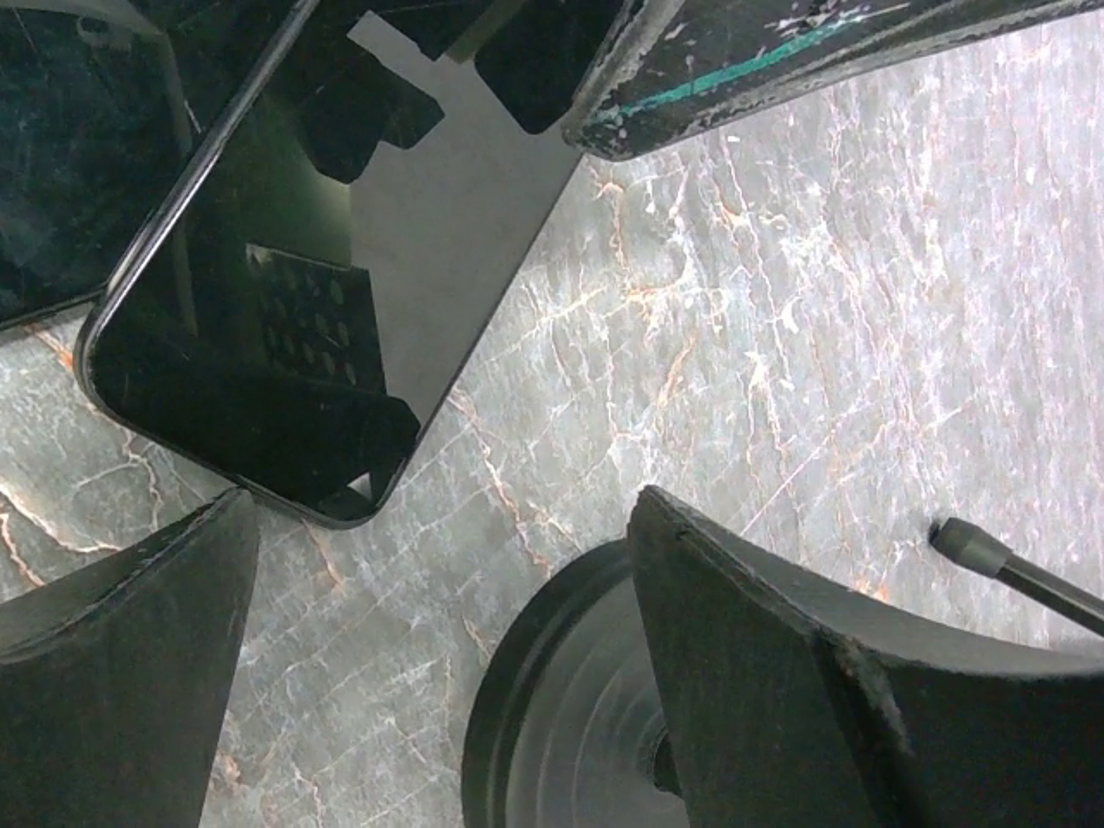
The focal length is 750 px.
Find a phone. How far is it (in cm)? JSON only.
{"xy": [287, 323], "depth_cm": 14.4}
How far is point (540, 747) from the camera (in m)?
0.18
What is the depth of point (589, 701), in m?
0.19
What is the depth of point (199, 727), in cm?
11.5
